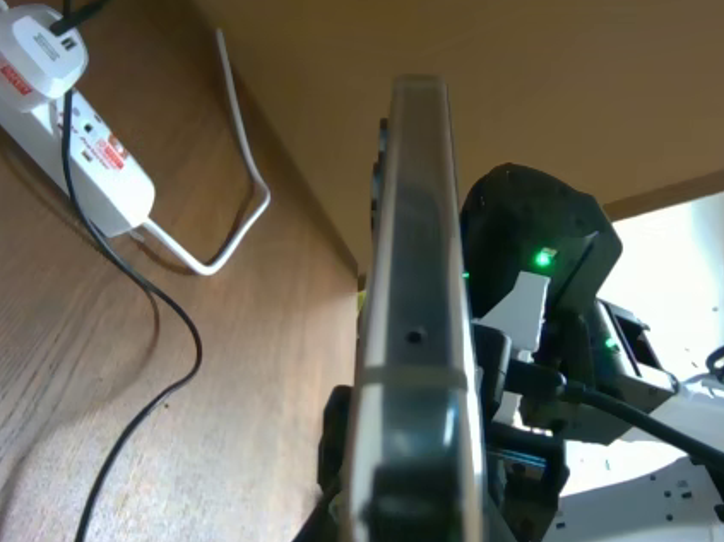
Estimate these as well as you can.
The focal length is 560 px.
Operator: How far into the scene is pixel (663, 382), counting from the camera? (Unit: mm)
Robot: Estimated at 291 millimetres.
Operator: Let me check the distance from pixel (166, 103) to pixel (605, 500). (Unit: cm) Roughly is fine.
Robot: Roughly 55 centimetres.
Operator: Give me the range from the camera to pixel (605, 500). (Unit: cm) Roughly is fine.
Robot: That's 45 centimetres.
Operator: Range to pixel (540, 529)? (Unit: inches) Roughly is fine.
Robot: 9 inches, roughly.
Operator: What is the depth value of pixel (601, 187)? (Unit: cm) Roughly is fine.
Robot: It's 81 centimetres away.
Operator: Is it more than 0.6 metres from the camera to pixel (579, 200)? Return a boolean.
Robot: False
